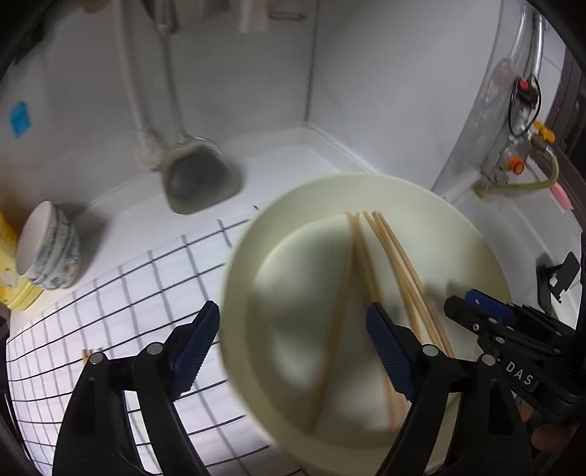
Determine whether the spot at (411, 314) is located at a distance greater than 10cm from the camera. Yes
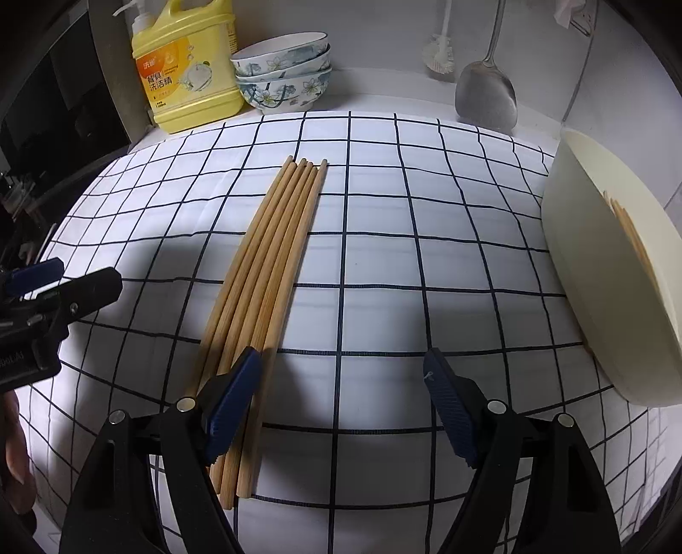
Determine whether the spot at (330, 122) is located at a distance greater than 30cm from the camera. No
